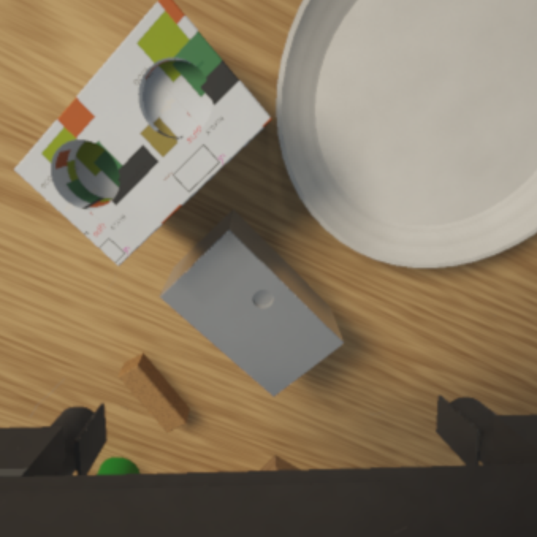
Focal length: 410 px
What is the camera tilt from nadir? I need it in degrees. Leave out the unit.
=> 21
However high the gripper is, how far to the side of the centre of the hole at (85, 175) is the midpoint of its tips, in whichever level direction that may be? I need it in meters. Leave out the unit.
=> 0.099
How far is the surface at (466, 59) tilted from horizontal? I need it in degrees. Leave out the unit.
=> 0
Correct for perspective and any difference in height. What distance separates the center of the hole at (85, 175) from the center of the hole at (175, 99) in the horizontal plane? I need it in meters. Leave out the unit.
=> 0.045
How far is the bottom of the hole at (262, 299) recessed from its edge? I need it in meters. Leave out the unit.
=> 0.004
